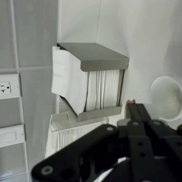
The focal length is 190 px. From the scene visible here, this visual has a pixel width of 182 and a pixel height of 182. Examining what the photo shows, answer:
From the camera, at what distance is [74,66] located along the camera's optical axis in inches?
16.06

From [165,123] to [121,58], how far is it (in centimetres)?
26.7

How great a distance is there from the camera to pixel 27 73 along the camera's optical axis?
0.50 m

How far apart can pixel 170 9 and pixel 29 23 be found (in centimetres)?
31.4

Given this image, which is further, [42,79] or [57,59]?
[42,79]

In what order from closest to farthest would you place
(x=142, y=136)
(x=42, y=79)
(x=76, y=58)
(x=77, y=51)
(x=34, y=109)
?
1. (x=142, y=136)
2. (x=76, y=58)
3. (x=77, y=51)
4. (x=42, y=79)
5. (x=34, y=109)

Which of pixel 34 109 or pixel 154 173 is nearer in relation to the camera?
pixel 154 173

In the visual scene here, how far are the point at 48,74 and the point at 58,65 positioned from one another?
67mm

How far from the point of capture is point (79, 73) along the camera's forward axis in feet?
1.26

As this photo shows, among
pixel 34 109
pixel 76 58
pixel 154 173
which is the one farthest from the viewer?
pixel 34 109

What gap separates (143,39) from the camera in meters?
0.34

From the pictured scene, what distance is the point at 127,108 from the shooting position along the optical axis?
16.0cm

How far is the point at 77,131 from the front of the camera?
488 mm

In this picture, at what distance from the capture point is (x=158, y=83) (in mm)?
254

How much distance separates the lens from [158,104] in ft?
0.87

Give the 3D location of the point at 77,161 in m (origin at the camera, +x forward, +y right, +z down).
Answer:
(0.093, -0.007, 0.035)

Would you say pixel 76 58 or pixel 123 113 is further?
pixel 123 113

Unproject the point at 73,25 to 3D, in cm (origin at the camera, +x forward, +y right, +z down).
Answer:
(47.3, -4.4, -16.6)

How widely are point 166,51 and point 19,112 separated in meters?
0.43

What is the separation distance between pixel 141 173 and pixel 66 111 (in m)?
0.50

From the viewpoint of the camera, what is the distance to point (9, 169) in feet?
2.07

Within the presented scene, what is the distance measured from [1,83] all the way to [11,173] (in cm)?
33.5

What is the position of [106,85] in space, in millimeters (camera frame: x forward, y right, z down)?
(399, 34, -12)
